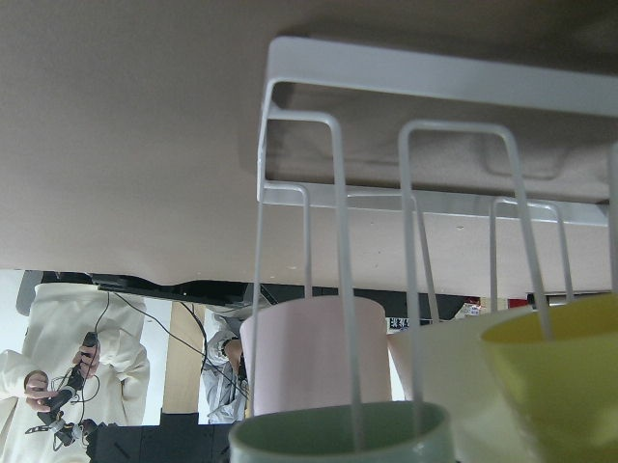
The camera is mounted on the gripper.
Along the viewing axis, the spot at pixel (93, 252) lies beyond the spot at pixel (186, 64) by 34.9 centimetres.
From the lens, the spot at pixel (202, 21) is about 13.0 centimetres away.
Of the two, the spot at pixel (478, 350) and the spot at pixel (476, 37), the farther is the spot at pixel (478, 350).
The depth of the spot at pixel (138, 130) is 20.1 centimetres.
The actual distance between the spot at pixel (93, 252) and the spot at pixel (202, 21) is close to 43.3 centimetres.
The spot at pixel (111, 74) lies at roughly 15.8 centimetres from the camera.
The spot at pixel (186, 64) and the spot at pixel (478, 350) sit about 16.2 centimetres from each other.
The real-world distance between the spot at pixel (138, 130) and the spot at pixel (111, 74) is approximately 4.5 centimetres.
